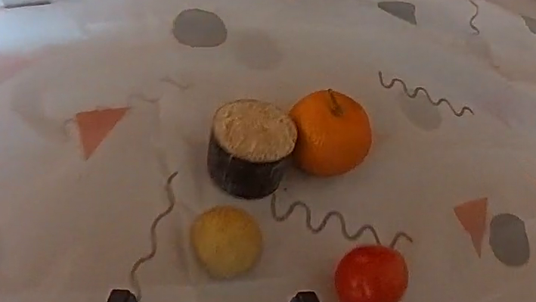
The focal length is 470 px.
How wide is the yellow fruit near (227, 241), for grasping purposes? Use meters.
Measured across, the yellow fruit near (227, 241) comes to 0.026 m.
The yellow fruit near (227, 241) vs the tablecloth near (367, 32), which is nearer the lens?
The yellow fruit near (227, 241) and the tablecloth near (367, 32) differ in depth, and the closer of them is the yellow fruit.
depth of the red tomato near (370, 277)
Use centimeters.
The red tomato near (370, 277) is at a depth of 16.3 cm.
